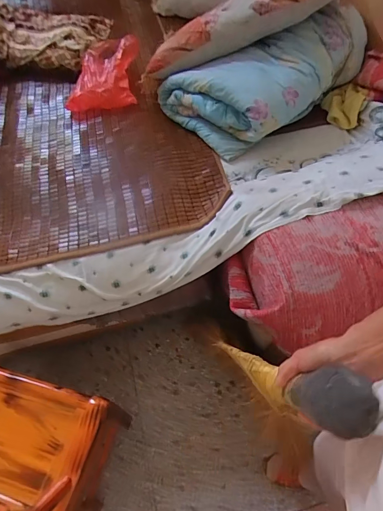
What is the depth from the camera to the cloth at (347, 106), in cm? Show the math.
Edge pixels: (353, 83), (334, 125)
Physical size across the line of sight: about 15.7 cm
Apparent size = sqrt((353 - 334)^2 + (125 - 83)^2) = 46 px
Focal length: about 340 px
Distance = focal length * physical size / apparent size = 340 * 15.7 / 46 = 116.0 cm
